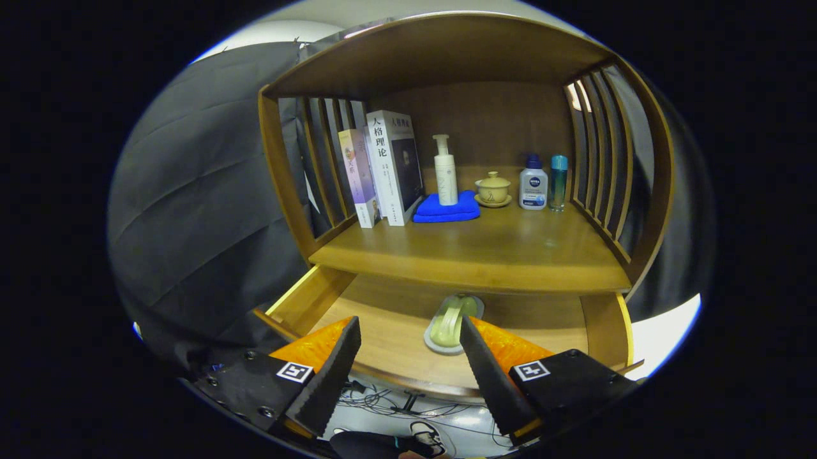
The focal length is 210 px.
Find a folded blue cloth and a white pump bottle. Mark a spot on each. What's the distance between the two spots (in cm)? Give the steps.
Folded blue cloth: at (447, 209), depth: about 40.2 cm
White pump bottle: at (445, 172), depth: about 41.5 cm
Offset in the image plane: about 9.3 cm
Depth offset = 41.5 - 40.2 = 1.3 cm
Distance = sqrt(offset in the image plane^2 + depth offset^2) = sqrt(9.3^2 + 1.3^2) = 9.4 cm
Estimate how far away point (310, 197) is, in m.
0.872
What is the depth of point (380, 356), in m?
0.274
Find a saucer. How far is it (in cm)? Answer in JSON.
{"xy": [501, 204], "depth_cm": 42.2}
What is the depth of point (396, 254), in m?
0.326
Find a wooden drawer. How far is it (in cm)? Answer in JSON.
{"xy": [383, 331], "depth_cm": 31.5}
